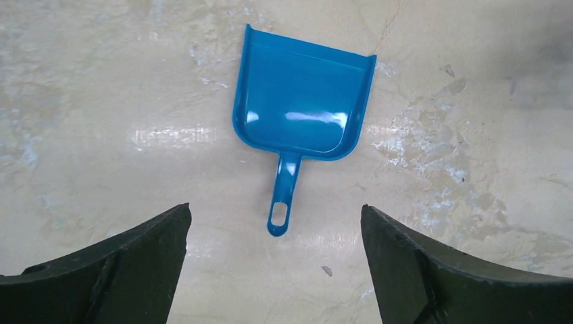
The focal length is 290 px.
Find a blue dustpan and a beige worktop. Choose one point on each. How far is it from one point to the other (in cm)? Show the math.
Blue dustpan: pixel (301, 101), depth ~ 28.0 cm
Beige worktop: pixel (101, 101), depth ~ 26.6 cm
Gap across the image ~ 18.5 cm
Depth gap = 28.0 - 26.6 = 1.4 cm
Total distance = sqrt(gap across the image**2 + depth gap**2) = sqrt(18.5**2 + 1.4**2) = 18.6 cm
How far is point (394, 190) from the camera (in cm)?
29.4
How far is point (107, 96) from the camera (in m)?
0.266
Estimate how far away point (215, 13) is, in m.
0.271
